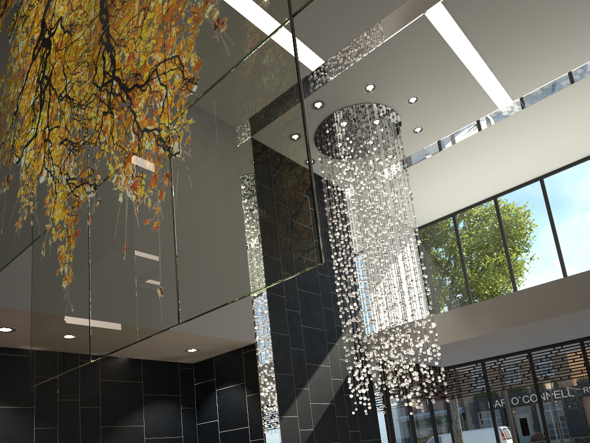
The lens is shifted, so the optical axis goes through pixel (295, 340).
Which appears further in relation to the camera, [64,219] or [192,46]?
[64,219]

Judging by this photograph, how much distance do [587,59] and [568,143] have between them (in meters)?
2.05

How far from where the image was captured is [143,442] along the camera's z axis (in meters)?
6.25

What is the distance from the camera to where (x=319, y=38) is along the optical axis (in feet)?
18.7

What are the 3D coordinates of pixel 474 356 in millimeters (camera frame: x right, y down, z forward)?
(3330, 292, 9218)

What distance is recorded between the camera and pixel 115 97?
1.57 metres

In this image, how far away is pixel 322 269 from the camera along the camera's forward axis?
7867mm

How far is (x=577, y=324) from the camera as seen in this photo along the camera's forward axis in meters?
7.37

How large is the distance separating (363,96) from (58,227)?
19.6 ft

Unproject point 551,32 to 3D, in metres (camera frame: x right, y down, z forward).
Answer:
(3.07, -3.70, 5.96)

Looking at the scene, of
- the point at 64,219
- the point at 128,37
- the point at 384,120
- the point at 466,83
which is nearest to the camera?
the point at 128,37

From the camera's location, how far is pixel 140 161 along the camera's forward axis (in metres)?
1.43

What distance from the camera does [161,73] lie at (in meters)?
1.40

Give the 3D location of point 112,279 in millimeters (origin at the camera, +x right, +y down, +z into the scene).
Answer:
(-540, -181, 1465)

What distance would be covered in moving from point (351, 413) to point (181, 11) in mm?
6582

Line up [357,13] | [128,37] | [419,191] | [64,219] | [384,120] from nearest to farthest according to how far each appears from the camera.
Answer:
[128,37] → [64,219] → [357,13] → [384,120] → [419,191]

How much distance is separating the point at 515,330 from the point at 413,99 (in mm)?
3597

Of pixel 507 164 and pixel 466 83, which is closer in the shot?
pixel 466 83

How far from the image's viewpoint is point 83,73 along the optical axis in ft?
5.78

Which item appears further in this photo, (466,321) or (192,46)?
(466,321)

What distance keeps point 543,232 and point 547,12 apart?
4.25m

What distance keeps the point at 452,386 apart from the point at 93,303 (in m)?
9.35

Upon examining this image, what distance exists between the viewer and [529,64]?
645 cm
